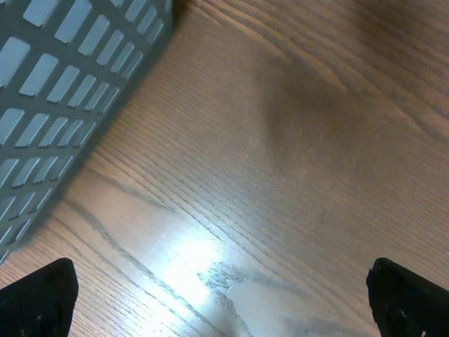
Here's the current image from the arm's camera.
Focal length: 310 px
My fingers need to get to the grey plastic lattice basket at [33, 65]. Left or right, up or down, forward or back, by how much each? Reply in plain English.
3.9 in to the left, 2.0 in up and 3.9 in forward from the fingertips.

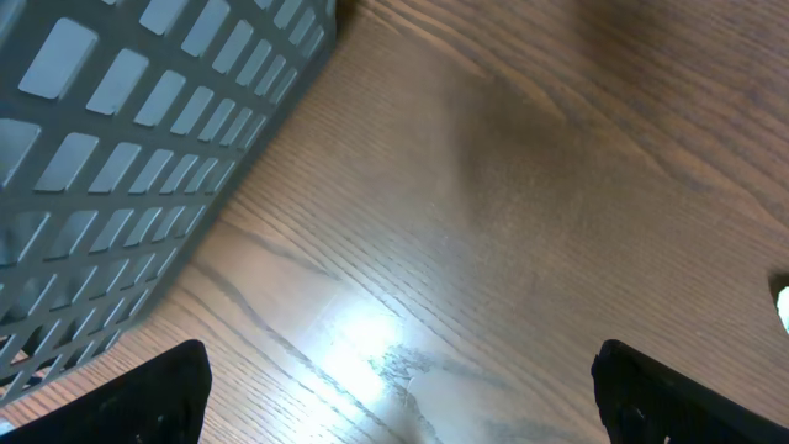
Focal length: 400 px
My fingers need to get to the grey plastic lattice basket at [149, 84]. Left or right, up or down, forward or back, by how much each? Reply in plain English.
3.9 in to the left, 2.0 in up and 3.8 in forward from the fingertips.

